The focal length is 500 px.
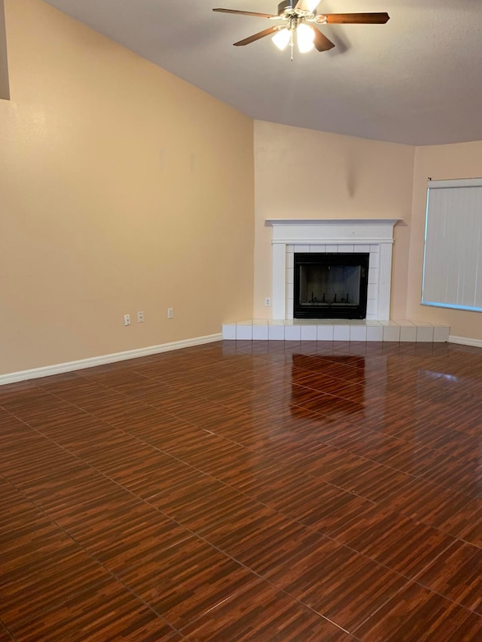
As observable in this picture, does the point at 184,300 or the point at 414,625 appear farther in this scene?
the point at 184,300

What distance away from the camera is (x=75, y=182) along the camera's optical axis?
4605 mm

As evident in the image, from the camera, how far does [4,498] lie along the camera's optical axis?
2586 mm

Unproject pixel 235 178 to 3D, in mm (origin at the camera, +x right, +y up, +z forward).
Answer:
(-70, 1733, 6106)

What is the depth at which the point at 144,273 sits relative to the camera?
17.3ft

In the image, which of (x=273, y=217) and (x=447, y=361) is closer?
(x=447, y=361)

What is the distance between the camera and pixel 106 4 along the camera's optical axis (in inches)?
159

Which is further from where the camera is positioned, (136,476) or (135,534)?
(136,476)

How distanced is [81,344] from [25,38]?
2675mm

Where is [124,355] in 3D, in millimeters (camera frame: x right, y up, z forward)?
(-1207, -360, 5222)

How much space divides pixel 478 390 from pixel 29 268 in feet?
13.2

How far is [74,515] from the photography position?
2.44 metres

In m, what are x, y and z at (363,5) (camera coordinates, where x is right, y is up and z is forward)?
(0.84, 2.17, 3.43)

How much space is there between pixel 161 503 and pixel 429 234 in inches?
196

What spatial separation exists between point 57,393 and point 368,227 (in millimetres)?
4181

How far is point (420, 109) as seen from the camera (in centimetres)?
506

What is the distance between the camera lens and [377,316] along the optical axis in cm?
652

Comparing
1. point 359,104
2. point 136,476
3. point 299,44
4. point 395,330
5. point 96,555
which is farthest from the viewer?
point 395,330

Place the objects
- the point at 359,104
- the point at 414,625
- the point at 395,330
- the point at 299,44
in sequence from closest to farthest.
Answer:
the point at 414,625 < the point at 299,44 < the point at 359,104 < the point at 395,330

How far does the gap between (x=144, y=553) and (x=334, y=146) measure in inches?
211

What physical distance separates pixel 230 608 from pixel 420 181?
564 cm

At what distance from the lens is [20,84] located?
415 centimetres

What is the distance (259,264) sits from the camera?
651cm
